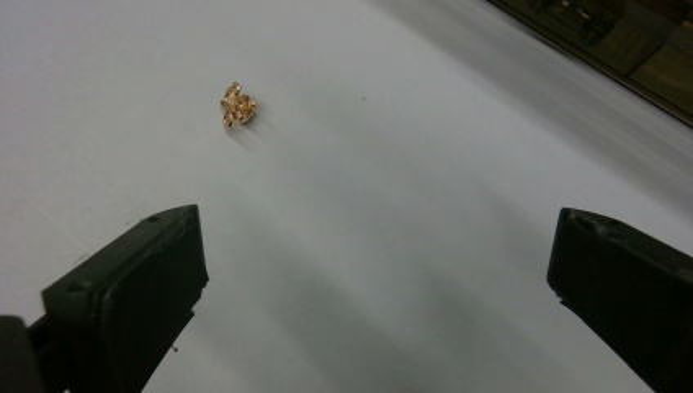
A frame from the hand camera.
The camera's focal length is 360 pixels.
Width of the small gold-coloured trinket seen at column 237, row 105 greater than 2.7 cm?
no
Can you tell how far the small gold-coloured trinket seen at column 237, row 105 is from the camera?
about 14.4 cm
